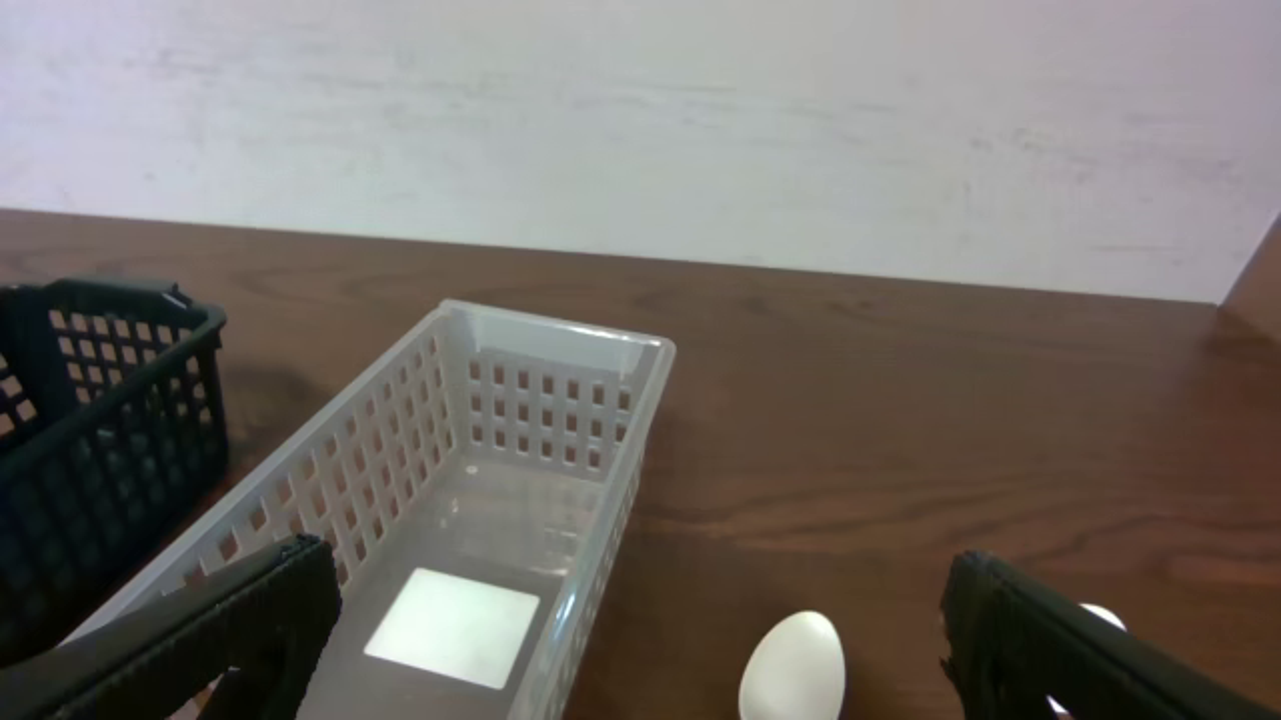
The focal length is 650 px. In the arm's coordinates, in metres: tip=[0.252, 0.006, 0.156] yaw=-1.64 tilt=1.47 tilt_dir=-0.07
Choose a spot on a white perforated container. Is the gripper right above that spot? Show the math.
White perforated container: pixel (461, 471)
Where the gripper would land: below the picture
Gap right in the picture ≈ -0.095 m
Gap up in the picture ≈ 0.209 m
Picture right, in the arm's axes = (cos(yaw), sin(yaw)) = (cos(-1.64), sin(-1.64)) = (-0.069, -0.998)
Picture up, in the arm's axes = (-sin(yaw), cos(yaw)) = (0.998, -0.069)
Move = gap right · picture right + gap up · picture up = -0.095 · (-0.069, -0.998) + 0.209 · (0.998, -0.069) = (0.215, 0.080) m
Goal = tip + move = (0.252, 0.006) + (0.215, 0.080) = (0.467, 0.086) m
Length of the move = √(0.215² + 0.080²) = 0.229 m
Lined up (within 0.02 m)? 0.229 ≥ 0.02, so no
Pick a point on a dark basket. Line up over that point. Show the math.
Dark basket: pixel (113, 427)
Where the gripper would land: below the picture
Gap right in the picture ≈ -0.219 m
Gap up in the picture ≈ 0.151 m
Picture right, in the arm's axes = (cos(yaw), sin(yaw)) = (cos(-1.64), sin(-1.64)) = (-0.069, -0.998)
Picture up, in the arm's axes = (-sin(yaw), cos(yaw)) = (0.998, -0.069)
Move = gap right · picture right + gap up · picture up = -0.219 · (-0.069, -0.998) + 0.151 · (0.998, -0.069) = (0.166, 0.208) m
Goal = tip + move = (0.252, 0.006) + (0.166, 0.208) = (0.418, 0.214) m
Length of the move = √(0.166² + 0.208²) = 0.266 m
Lined up before the move (within 0.02 m)? 0.266 ≥ 0.02, so no
